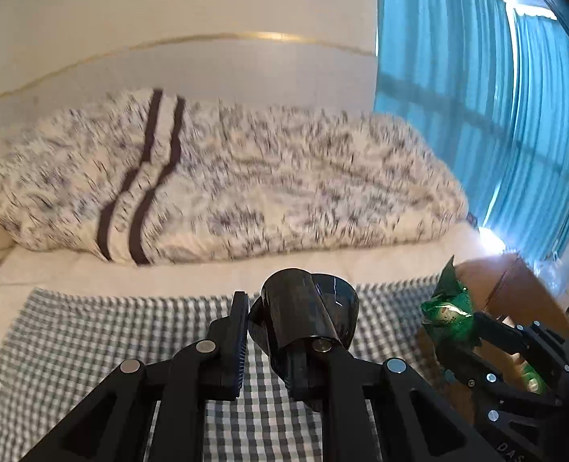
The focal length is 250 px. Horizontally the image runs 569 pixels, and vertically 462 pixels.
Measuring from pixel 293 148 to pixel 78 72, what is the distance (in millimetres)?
1202

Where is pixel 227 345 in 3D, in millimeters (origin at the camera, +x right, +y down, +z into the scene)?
(-19, 39, 75)

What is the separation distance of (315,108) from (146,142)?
23.27 inches

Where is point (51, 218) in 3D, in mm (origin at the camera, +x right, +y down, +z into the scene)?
(-569, -36, 407)

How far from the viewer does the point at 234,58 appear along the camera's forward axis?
921 mm

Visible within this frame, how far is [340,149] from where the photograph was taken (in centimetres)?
71.2

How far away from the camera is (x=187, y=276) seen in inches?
17.70

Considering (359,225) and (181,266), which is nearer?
(181,266)

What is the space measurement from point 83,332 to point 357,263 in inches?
21.74

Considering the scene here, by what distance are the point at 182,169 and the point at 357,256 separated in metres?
0.527

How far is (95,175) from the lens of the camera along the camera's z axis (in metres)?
0.557

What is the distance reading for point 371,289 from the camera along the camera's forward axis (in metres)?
0.438

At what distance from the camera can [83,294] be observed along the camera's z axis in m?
0.362

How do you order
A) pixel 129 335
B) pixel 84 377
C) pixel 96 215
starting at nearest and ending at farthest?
pixel 84 377, pixel 129 335, pixel 96 215

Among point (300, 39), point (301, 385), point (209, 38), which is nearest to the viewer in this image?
point (301, 385)

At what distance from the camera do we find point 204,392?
0.061 m

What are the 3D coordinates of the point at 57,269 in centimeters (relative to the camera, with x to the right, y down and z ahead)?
(-53.6, 9.1, 39.7)

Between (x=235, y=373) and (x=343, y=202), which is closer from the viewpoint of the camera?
(x=235, y=373)

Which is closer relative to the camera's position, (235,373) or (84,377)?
(235,373)

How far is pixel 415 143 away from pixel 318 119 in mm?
357

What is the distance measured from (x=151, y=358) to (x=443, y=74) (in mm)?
1923

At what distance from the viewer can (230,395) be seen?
0.201 feet

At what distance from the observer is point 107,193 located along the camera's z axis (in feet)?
1.653
